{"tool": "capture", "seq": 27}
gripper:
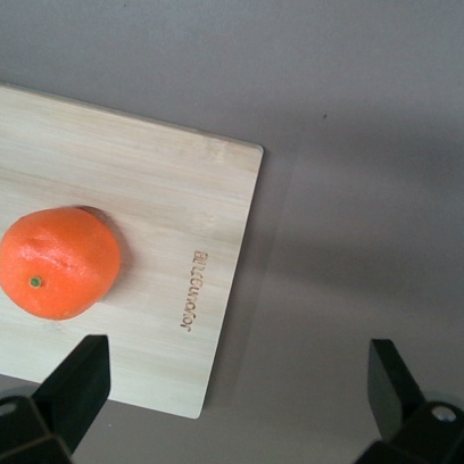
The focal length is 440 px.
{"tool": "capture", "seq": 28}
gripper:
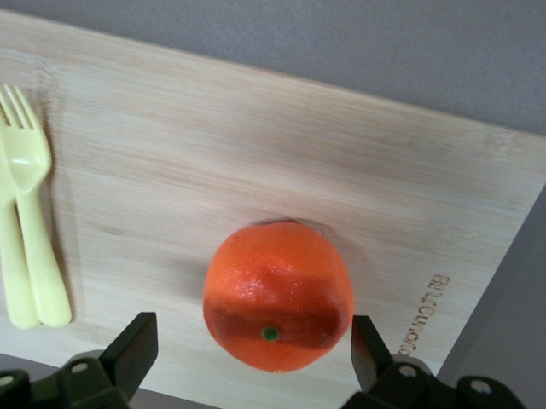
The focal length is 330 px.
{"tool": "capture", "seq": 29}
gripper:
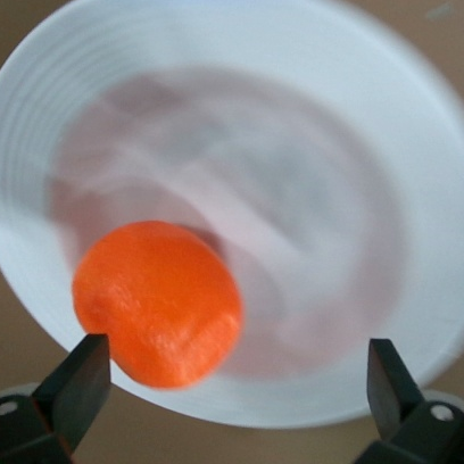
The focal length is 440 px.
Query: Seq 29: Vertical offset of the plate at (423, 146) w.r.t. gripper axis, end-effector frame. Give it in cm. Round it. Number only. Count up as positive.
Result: +8
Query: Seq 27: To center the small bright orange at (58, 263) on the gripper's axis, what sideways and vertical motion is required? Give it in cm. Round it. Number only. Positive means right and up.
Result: [-12, +1]
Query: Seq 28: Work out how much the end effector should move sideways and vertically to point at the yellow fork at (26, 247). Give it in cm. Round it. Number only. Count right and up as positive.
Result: [-14, +3]
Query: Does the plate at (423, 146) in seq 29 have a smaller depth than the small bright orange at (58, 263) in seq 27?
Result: yep
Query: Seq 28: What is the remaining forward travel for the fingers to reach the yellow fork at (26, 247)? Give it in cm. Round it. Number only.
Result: 4
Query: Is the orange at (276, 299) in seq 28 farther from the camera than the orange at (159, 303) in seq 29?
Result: nope
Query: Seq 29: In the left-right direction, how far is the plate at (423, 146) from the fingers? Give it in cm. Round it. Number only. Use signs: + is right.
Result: +7
